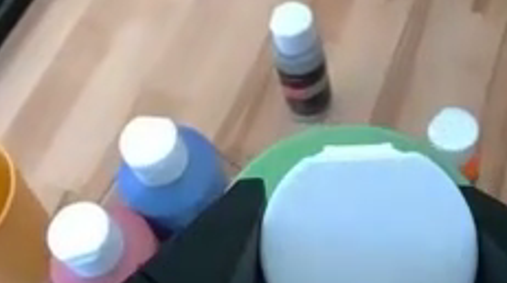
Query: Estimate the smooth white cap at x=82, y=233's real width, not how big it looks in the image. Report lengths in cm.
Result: approximately 3.4 cm
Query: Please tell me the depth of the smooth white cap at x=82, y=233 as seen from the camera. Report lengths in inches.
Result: approximately 11.9 in
